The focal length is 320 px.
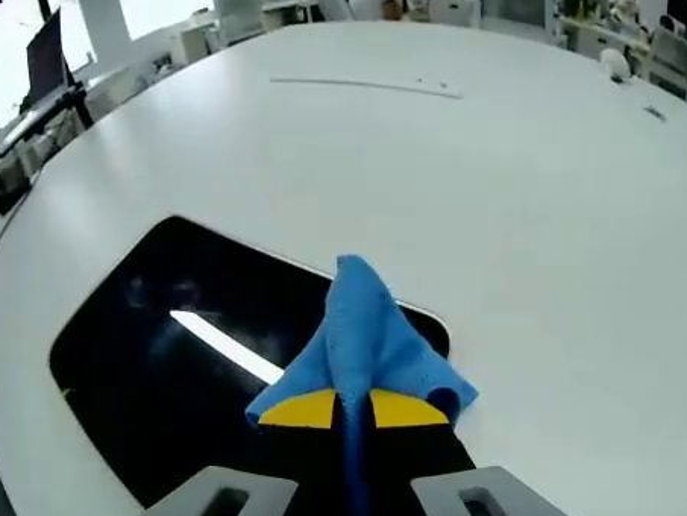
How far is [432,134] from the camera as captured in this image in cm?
27.3

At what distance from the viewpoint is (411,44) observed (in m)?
0.534

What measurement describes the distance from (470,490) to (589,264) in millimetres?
172

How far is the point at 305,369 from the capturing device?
0.121 m

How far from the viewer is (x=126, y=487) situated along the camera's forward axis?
0.099 m

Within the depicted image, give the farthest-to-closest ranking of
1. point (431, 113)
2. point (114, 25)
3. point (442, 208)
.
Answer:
point (114, 25), point (431, 113), point (442, 208)

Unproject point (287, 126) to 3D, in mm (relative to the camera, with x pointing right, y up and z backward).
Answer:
(-58, 137, -313)

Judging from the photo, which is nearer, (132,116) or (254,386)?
(254,386)

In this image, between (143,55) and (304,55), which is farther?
(143,55)

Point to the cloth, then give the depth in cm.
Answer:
[364,342], 11.5 cm

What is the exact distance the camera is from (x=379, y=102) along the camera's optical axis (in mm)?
333

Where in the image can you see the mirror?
[190, 355]

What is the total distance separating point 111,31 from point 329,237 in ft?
17.151

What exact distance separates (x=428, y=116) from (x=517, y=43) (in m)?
0.591

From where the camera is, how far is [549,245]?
17.5 centimetres

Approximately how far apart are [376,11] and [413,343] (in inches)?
81.38

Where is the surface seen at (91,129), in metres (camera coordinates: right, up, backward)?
(-0.562, 0.283, -0.510)

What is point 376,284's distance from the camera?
0.431 feet

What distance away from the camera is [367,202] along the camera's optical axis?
21.8cm
